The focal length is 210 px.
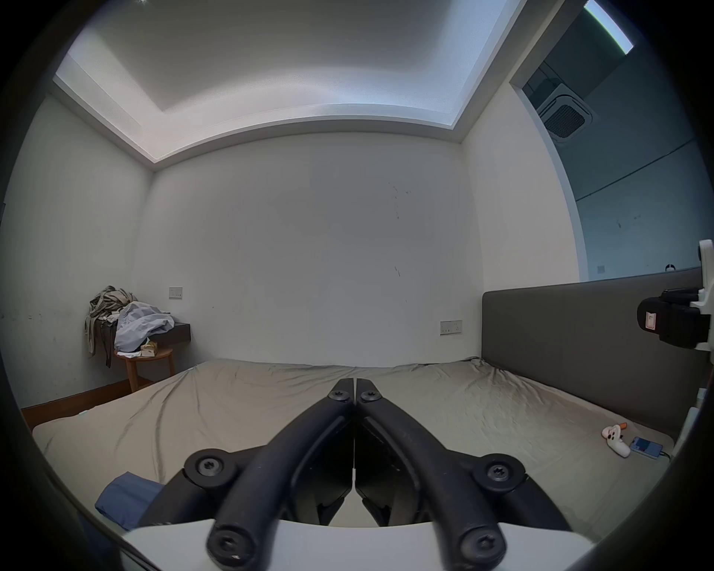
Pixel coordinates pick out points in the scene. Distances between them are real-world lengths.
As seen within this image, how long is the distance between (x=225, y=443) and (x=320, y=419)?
0.705m

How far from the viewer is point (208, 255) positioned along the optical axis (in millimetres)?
1391

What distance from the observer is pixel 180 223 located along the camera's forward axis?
1403 millimetres

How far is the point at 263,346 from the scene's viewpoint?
135.4 cm

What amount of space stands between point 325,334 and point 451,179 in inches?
60.86

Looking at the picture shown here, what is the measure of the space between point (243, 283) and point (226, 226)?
0.496 m

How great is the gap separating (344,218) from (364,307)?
0.637 metres

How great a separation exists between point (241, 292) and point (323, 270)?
24.69 inches

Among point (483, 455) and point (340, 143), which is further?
point (340, 143)

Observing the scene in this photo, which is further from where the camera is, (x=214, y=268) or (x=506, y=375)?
(x=214, y=268)

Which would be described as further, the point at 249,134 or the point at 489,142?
the point at 249,134

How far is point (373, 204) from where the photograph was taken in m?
1.449

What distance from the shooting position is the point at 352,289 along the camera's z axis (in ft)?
4.592

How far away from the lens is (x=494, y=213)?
1.242 metres

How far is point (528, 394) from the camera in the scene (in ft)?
2.234

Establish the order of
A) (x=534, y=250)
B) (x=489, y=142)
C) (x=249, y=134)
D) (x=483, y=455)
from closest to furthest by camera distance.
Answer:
1. (x=483, y=455)
2. (x=534, y=250)
3. (x=489, y=142)
4. (x=249, y=134)

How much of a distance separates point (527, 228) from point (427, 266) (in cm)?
72.1

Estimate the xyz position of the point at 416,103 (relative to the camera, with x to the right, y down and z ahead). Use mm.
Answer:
(550, -1699, 1427)

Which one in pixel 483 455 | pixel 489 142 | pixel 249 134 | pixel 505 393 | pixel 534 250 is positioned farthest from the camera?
pixel 249 134

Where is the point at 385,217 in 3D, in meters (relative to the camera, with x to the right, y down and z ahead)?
(0.200, -0.491, 1.443)

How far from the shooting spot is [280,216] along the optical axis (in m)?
1.427

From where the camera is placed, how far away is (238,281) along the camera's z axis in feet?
4.539

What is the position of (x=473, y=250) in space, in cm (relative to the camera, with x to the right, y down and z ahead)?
(87.7, -27.3, 143.7)
